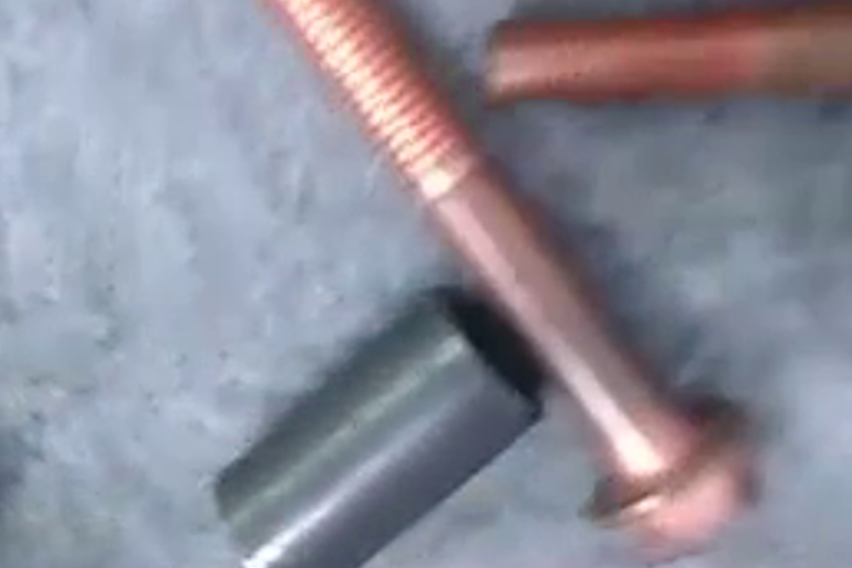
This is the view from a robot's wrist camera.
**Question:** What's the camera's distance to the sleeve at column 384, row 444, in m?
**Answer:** 0.153 m

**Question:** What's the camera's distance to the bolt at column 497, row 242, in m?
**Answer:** 0.151 m

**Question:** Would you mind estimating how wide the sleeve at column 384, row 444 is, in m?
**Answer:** 0.018 m

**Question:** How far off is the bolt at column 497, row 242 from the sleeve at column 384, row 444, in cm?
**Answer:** 2.4 cm

